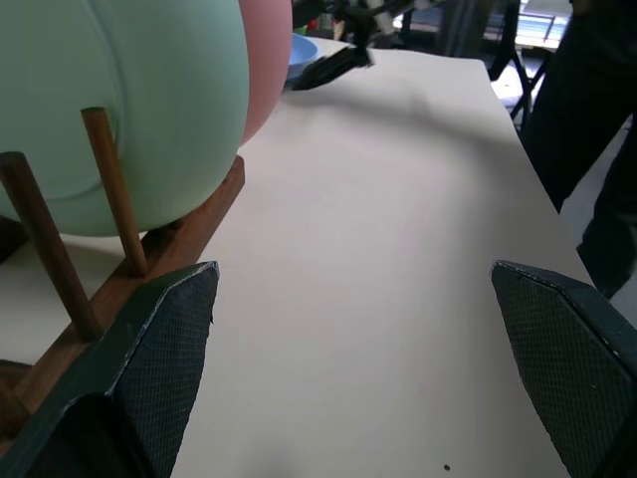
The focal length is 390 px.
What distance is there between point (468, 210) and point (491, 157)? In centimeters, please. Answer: 10.0 centimetres.
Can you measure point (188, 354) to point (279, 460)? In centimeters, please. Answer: 8.5 centimetres.
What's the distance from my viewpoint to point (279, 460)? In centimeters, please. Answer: 14.2 centimetres.
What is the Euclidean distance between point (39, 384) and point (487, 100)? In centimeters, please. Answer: 49.5 centimetres.
